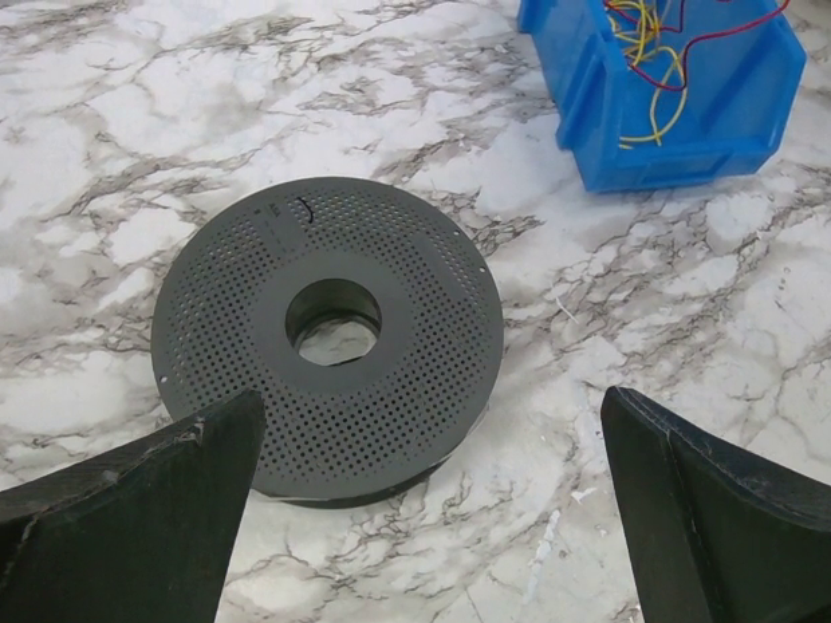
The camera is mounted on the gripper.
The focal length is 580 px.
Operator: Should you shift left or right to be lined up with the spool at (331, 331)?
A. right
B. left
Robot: B
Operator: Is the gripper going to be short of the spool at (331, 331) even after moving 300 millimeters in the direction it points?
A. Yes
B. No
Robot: B
